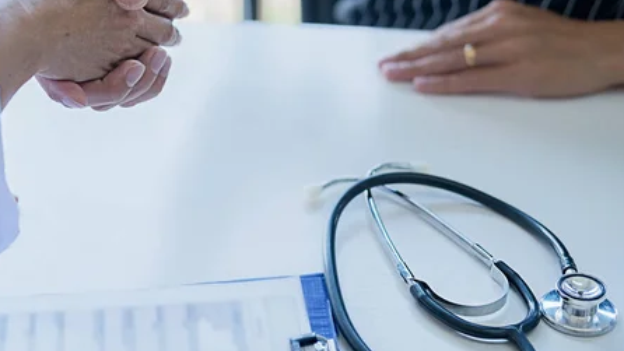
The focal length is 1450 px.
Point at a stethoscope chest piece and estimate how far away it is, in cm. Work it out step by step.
Location: (579, 306)
Opposite edges: (544, 295), (616, 318)
Span in the image = √((616 − 544)² + (318 − 295)²) = 76 px
Actual span ≈ 4.5 cm
Distance from the camera = focal length × actual span / span in the image = 1450 × 4.5 / 76 = 85.9 cm
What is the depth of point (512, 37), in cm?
112.8
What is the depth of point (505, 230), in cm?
95.3
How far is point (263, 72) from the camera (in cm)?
113.3
